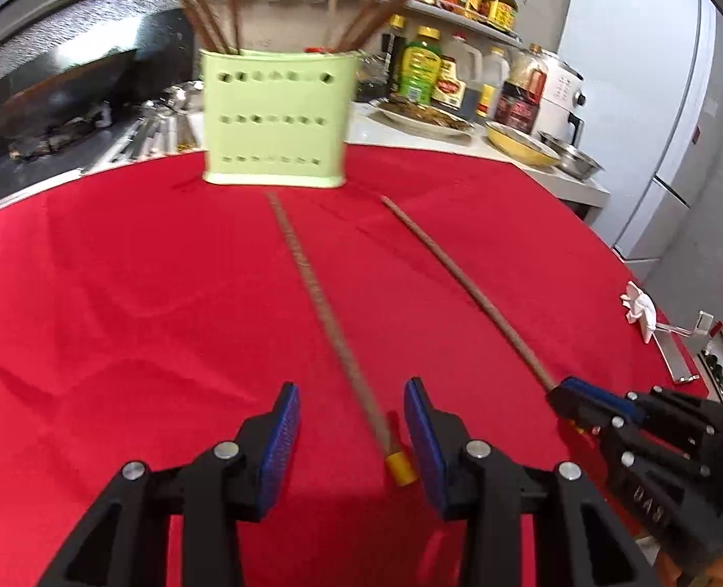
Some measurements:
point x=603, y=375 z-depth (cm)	18.9
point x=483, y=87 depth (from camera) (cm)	69.3
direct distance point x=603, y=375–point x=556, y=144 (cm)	68.7
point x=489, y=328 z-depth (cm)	20.0
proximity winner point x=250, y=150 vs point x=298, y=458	point x=298, y=458
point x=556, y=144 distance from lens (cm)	62.4
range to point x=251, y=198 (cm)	26.3
